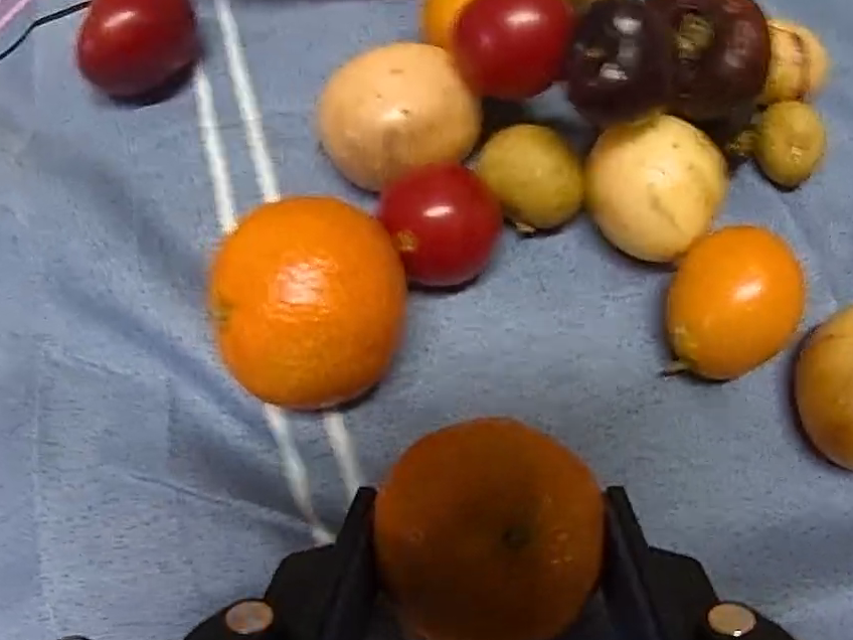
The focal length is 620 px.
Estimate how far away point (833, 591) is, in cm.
13.6
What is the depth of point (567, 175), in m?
0.151
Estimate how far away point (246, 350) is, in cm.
11.6
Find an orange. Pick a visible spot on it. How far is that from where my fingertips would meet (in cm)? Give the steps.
Where the fingertips would meet: pixel (486, 504), depth: about 13.1 cm
Orange: pixel (490, 515), depth: about 9.7 cm
Ahead = object depth - fingertip depth = 9.7 - 13.1 = -3.4 cm
Right of the fingertips: about 0.1 cm
Down from the fingertips: about -0.7 cm
Straight-line distance = sqrt(ahead^2 + right^2 + down^2) = sqrt((-3.4)^2 + 0.1^2 + (-0.7)^2) = 3.5 cm
